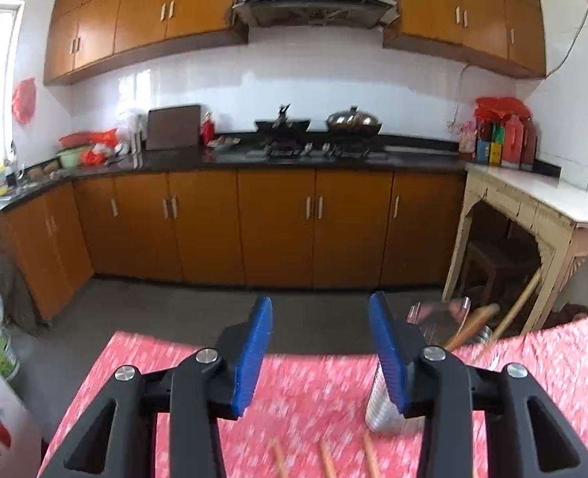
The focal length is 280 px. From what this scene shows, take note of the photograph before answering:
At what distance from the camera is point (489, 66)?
1307 mm

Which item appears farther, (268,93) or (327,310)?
(268,93)

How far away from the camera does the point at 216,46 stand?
1.468m

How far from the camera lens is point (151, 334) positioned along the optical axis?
122.1cm

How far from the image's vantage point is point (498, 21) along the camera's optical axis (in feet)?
3.180

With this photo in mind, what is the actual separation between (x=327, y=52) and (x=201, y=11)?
2.658 ft

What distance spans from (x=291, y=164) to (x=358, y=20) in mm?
993

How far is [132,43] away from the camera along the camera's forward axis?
1.168m

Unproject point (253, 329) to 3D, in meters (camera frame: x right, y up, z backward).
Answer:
(-0.015, -0.032, -0.097)

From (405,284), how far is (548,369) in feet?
4.064

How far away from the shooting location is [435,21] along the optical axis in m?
1.044

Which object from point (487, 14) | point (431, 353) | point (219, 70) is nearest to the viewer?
point (431, 353)

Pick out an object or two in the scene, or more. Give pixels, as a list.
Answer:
- counter (577,372)

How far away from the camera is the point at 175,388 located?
0.065m

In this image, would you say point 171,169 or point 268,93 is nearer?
point 171,169

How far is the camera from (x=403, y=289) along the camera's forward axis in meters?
1.551

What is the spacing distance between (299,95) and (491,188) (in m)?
1.227

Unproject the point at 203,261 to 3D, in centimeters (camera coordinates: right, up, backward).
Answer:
(-49.9, -12.6, -150.5)
